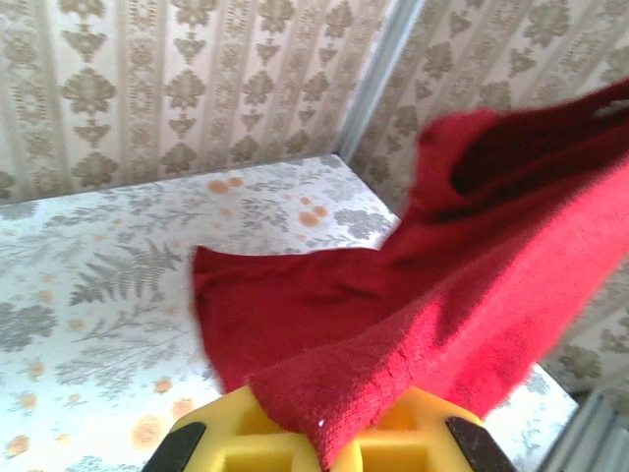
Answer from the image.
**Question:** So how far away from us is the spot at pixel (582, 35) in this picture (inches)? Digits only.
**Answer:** 22.3

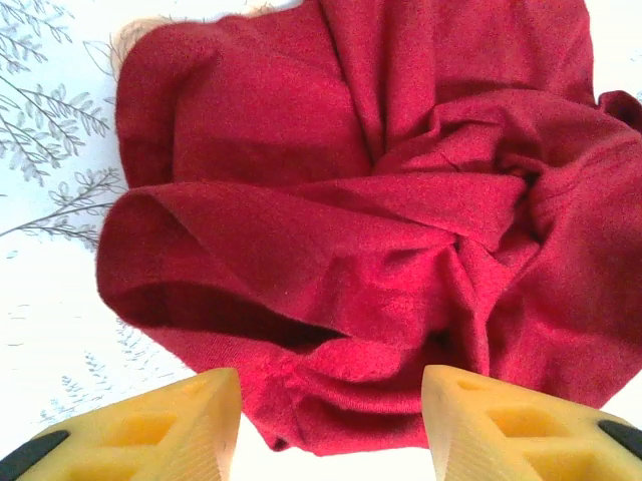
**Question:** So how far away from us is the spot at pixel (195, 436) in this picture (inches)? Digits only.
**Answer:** 2.6

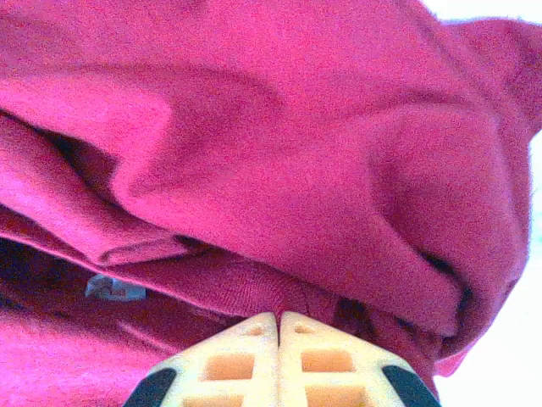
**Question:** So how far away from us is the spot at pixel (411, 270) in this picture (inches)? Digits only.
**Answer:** 4.3

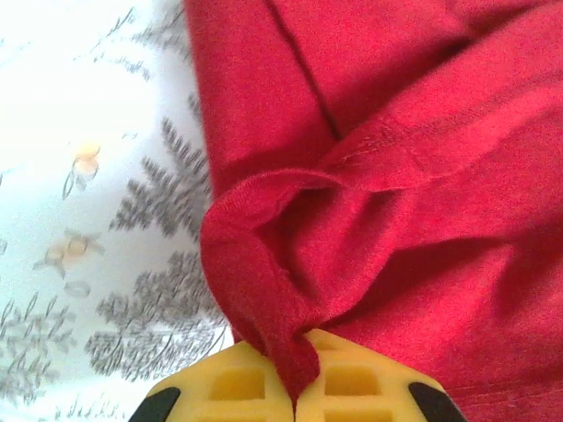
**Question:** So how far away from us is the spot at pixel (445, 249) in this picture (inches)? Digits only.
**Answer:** 7.0

